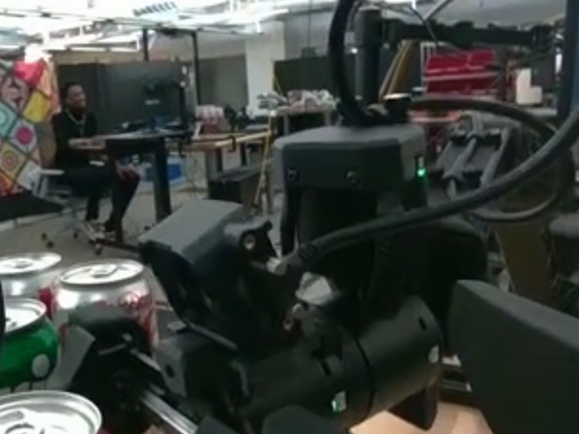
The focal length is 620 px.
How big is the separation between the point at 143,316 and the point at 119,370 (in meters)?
0.10

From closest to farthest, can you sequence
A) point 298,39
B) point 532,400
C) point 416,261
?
point 532,400 < point 416,261 < point 298,39

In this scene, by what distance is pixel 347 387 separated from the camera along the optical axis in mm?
257

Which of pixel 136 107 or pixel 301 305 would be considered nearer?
pixel 301 305

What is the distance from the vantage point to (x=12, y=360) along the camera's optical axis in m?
0.28

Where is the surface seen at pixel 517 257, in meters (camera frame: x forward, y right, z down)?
(0.633, 0.210, 0.038)

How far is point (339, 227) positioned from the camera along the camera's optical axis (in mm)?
265

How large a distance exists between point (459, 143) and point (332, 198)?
23.2cm

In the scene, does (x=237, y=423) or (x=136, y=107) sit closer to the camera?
(x=237, y=423)

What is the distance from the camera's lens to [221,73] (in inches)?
230.15

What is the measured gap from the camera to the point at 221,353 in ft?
0.78

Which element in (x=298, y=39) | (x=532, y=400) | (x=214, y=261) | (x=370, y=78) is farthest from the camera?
(x=298, y=39)

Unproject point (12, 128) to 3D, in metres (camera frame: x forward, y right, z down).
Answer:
(5.093, -2.432, -0.781)

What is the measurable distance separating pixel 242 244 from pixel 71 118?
180.63 inches

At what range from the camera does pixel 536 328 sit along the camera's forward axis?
3.67 inches

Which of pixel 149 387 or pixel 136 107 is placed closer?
pixel 149 387

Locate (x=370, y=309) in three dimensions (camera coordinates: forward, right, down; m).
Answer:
(0.271, 0.032, 0.039)

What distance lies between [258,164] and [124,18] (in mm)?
1888

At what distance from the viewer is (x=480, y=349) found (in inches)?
4.17

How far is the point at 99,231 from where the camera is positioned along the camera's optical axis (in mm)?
4765

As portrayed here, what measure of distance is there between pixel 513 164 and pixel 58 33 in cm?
572.4

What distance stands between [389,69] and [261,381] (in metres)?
1.16

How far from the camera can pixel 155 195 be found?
4.96m
